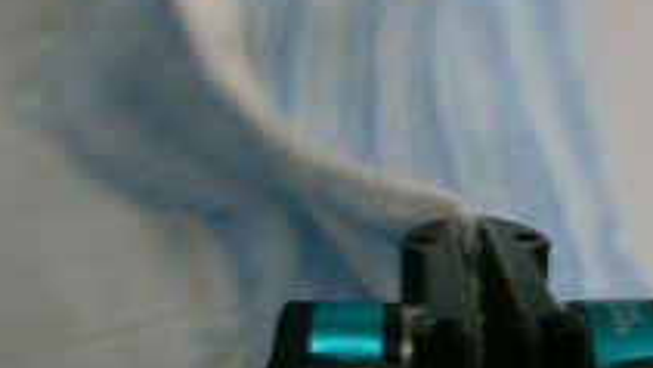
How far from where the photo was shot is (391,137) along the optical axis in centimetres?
20.9

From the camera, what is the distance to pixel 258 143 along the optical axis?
0.562 feet

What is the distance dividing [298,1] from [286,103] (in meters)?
0.04

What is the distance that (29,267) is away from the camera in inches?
6.66

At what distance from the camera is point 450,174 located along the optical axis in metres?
0.20

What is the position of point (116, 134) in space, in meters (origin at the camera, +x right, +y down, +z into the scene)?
(-0.056, -0.013, 0.190)

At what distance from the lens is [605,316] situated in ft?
0.26

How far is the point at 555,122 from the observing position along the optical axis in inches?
8.84

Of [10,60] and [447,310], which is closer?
[447,310]

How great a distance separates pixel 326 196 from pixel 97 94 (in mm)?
72

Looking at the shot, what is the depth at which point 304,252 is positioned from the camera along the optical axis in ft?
0.57

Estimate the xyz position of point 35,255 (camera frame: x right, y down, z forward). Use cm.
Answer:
(-7.0, 1.8, 17.1)

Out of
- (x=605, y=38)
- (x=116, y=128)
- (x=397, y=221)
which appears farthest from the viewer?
(x=605, y=38)

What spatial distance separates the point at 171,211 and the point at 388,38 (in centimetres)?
9.8

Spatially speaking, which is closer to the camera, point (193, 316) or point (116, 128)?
point (193, 316)

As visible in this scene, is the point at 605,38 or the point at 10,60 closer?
the point at 10,60

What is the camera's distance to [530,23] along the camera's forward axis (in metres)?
0.25

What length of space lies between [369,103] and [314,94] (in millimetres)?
18

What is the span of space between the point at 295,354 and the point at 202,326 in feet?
0.29

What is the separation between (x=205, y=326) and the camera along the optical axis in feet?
0.55

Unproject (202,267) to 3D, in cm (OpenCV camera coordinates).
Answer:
(-3.1, 2.2, 17.5)

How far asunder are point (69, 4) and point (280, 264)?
111mm

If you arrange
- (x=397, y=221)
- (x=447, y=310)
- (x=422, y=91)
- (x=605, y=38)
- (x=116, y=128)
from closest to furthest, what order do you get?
(x=447, y=310)
(x=397, y=221)
(x=116, y=128)
(x=422, y=91)
(x=605, y=38)
